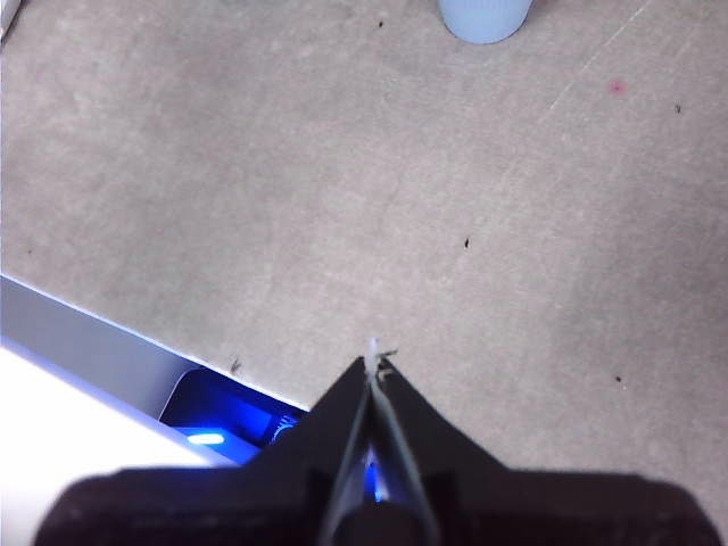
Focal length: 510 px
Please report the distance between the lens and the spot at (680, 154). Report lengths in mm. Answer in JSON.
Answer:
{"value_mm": 300}
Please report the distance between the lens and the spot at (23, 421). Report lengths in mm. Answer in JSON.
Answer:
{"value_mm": 350}
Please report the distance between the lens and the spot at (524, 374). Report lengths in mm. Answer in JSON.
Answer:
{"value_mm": 292}
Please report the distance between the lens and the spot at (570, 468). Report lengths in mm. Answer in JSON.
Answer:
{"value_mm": 279}
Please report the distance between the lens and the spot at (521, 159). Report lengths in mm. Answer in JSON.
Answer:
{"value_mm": 316}
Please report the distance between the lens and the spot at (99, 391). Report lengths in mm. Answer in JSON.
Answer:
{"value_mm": 353}
